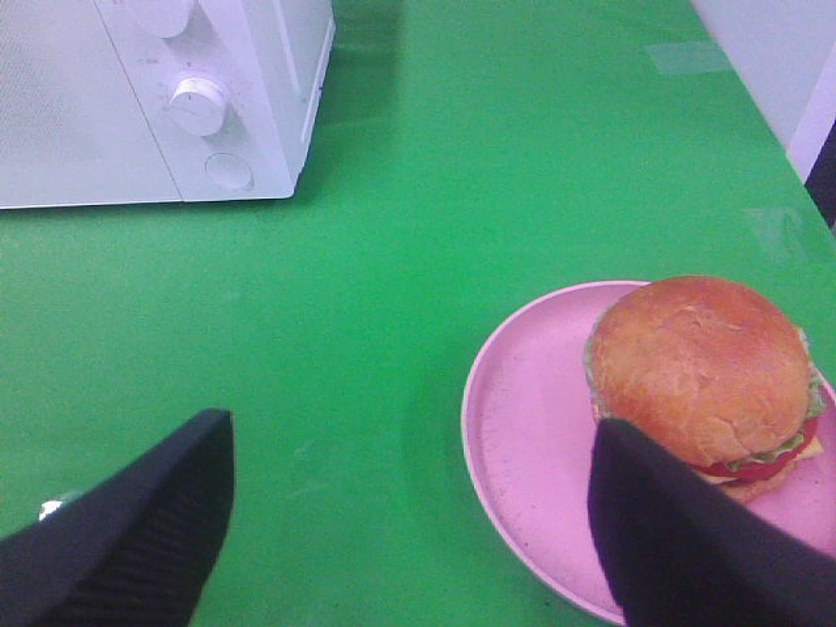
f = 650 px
Fingertips to the burger at [699, 372], what's the distance?
213 mm
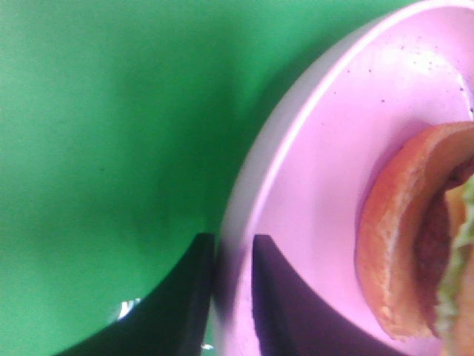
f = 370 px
Fingertips to the burger at [415, 245], what's the distance?
72 mm
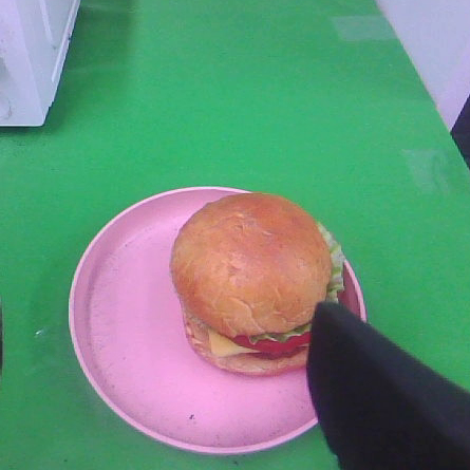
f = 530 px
Fingertips to the pink plate at [130, 333], what's the distance?
273 mm
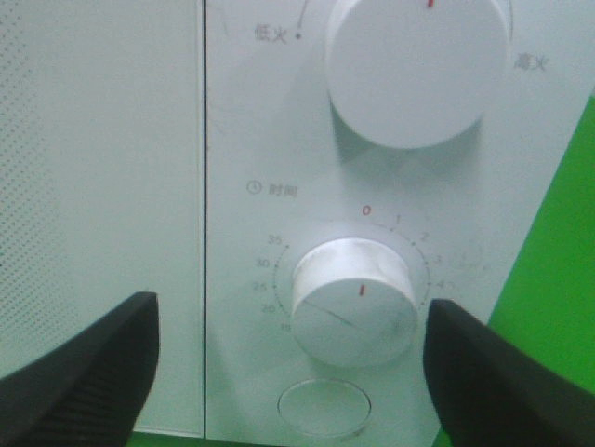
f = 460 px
Fingertips to the round button, what's the distance?
74 mm
